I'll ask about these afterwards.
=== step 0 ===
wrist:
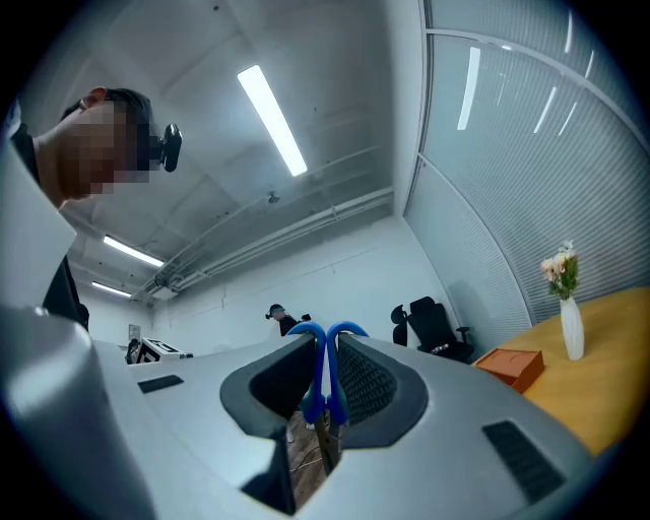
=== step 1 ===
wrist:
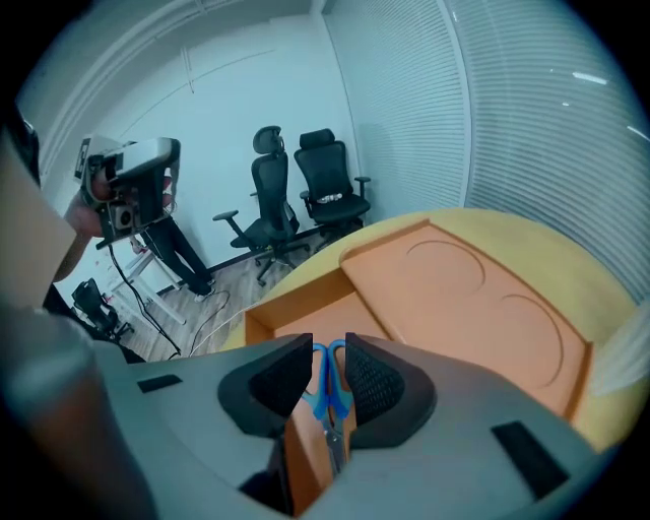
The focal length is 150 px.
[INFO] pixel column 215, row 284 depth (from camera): 5 ft
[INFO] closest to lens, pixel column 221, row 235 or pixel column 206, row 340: Pixel column 206, row 340
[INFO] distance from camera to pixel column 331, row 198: 5 ft
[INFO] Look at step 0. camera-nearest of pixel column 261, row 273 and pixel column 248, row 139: Pixel column 248, row 139
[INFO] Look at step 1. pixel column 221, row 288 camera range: 5 ft
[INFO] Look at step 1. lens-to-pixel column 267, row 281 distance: 5 ft
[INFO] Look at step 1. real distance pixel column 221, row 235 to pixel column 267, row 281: 3 ft
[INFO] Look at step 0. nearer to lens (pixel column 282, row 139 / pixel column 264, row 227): Pixel column 282, row 139
